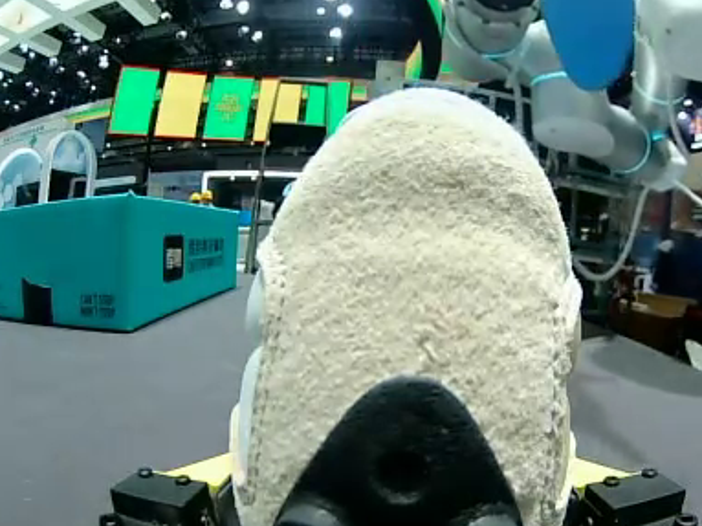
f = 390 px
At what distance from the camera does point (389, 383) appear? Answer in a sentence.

Point (389, 383) has a depth from the camera of 5.9 centimeters.

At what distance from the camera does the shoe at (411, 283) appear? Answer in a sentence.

The shoe at (411, 283) has a depth from the camera of 6.8 centimeters.

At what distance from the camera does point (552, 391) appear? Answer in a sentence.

Point (552, 391) has a depth from the camera of 6.1 centimeters.

